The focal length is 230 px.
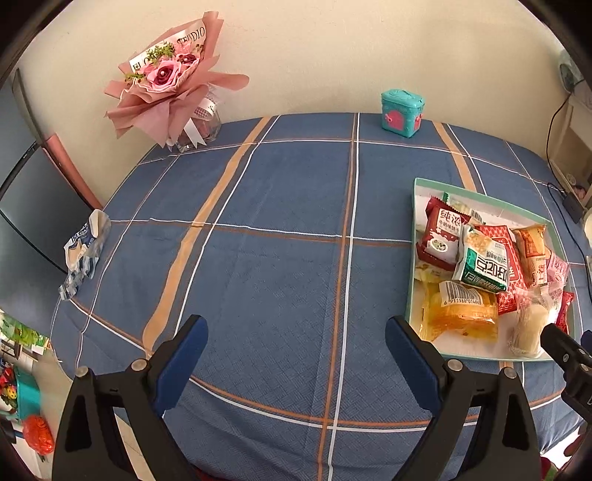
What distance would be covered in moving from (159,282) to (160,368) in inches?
10.62

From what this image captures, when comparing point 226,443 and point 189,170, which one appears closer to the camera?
point 226,443

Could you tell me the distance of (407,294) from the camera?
224 mm

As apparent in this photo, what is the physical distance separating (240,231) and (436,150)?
0.39 meters

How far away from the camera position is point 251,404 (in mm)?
187

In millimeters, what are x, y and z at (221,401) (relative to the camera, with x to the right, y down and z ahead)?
(-76, 152, 192)

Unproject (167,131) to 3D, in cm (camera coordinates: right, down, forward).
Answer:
(-27.3, -26.3, 37.9)

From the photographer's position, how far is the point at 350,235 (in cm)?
27.9

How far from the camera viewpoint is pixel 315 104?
0.50 metres

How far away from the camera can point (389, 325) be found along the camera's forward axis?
0.10 metres

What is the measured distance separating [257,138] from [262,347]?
0.42 meters

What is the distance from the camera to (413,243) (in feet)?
0.77

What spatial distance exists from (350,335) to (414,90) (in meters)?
0.57

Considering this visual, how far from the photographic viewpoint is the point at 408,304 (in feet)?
0.66

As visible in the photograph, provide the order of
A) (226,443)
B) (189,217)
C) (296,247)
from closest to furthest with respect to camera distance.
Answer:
(226,443), (296,247), (189,217)

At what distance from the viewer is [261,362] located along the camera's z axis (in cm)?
21.2

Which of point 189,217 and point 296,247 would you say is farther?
point 189,217
